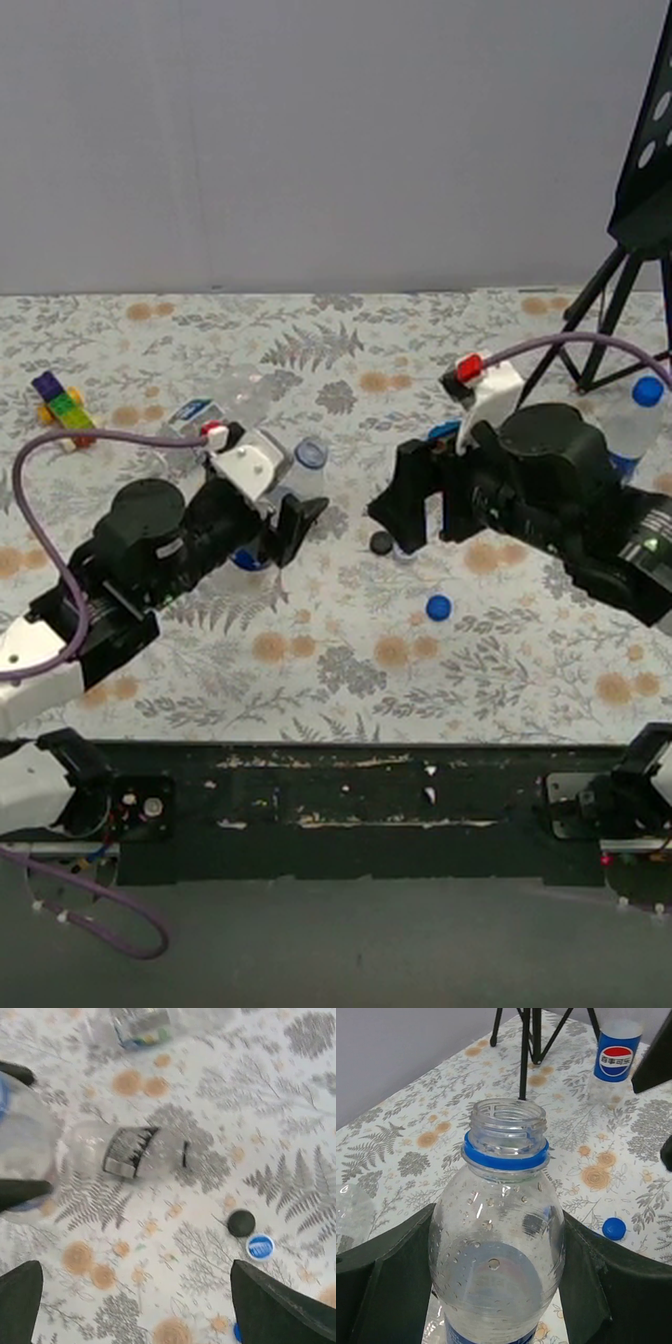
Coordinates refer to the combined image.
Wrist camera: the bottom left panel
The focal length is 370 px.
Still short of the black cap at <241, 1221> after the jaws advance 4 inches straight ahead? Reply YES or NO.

YES

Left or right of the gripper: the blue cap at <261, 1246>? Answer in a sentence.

For alignment with the blue cap at <261, 1246>, the direction of travel is right.

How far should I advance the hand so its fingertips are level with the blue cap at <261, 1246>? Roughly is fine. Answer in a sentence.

To be level with the blue cap at <261, 1246>, the gripper must still advance 6 inches.

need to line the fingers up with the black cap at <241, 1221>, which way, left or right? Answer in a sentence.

The black cap at <241, 1221> is positioned to the gripper's right.

